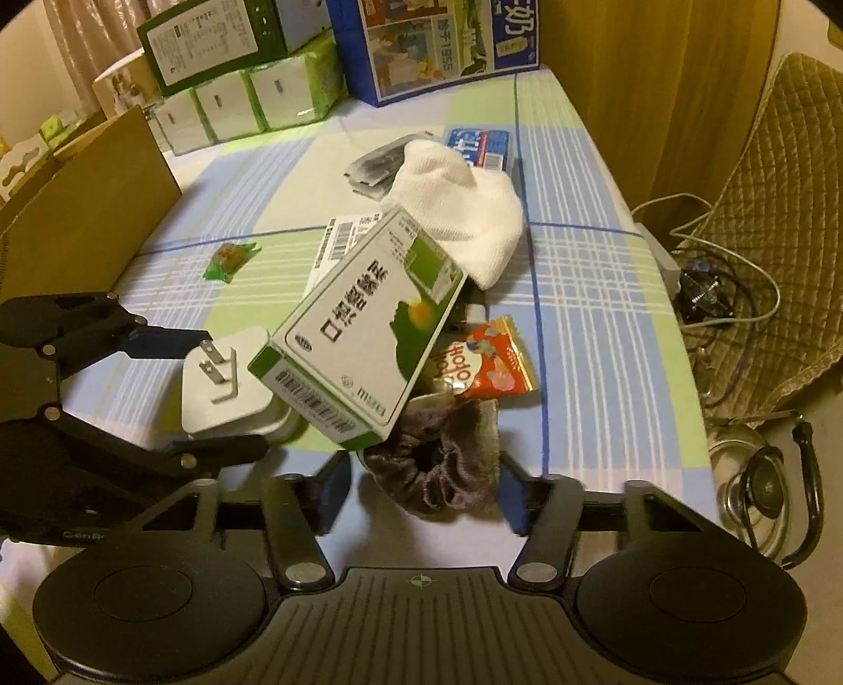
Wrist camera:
Suppose the white cloth at (467, 207) doesn't move. Would the blue box at (399, 48) have to travel farther from the camera or closer to the camera to reach it?
=> closer
Hey, can you tell me whether the cardboard box at (346, 358) is closer to the camera or farther from it than the blue box at (399, 48)?
=> closer
Toward which side of the frame must the orange snack packet be moved to get to the cardboard box at (346, 358)? Say left or right.
=> left
If a person carried the blue box at (399, 48) to the orange snack packet, would they be moving it farther from the camera or closer to the camera?
=> closer
